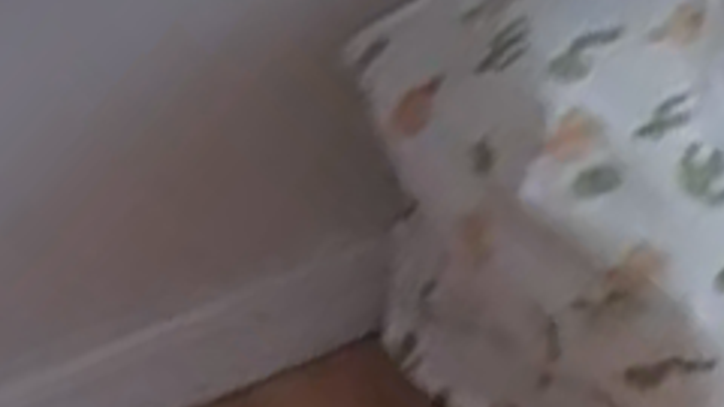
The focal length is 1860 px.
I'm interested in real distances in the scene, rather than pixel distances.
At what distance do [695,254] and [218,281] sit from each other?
1.754ft

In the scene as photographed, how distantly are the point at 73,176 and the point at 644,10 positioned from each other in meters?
0.51

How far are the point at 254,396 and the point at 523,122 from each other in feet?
1.58

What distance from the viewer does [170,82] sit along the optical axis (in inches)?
64.35

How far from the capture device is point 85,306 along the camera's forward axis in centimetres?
168.6

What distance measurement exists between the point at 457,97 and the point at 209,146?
32.8 centimetres

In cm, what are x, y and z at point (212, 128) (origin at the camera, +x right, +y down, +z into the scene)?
(-13.4, -6.8, 170.0)

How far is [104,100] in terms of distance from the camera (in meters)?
1.57

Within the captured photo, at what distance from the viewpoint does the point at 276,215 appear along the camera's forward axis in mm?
1794

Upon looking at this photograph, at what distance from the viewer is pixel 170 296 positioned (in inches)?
68.82

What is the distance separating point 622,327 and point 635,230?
0.08 metres

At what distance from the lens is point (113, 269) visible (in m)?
1.69

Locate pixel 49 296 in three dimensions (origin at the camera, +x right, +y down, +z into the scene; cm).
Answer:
(-27.1, 8.2, 165.6)

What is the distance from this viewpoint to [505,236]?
144.5 centimetres

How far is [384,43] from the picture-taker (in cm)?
151.0

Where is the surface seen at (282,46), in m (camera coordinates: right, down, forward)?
(-0.071, -0.141, 1.692)

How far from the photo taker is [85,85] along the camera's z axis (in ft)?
5.09

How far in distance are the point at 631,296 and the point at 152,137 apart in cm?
47.4
